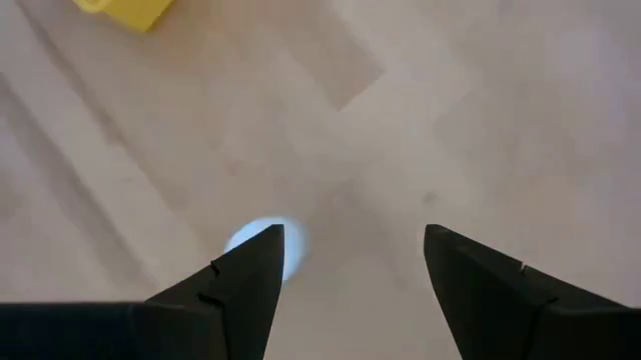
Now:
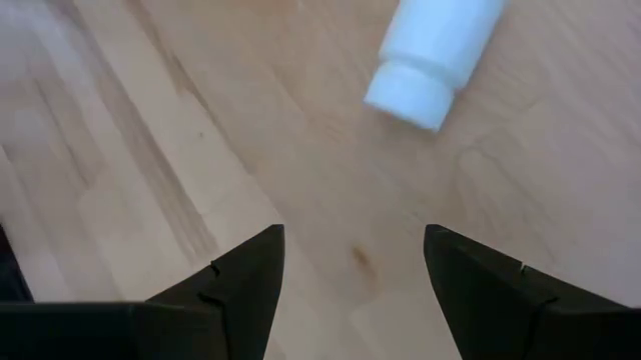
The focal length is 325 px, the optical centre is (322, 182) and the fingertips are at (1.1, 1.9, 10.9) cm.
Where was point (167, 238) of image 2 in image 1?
[91, 264]
